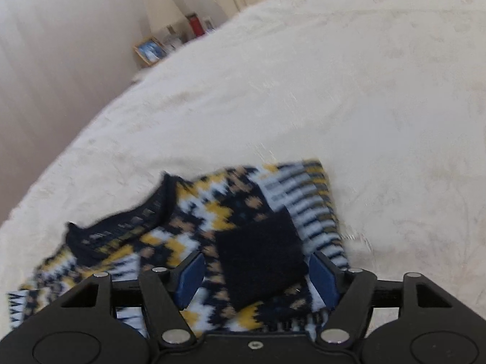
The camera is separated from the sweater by 23.3 cm.
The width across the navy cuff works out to 6.4 cm.
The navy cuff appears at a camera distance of 20.1 cm.
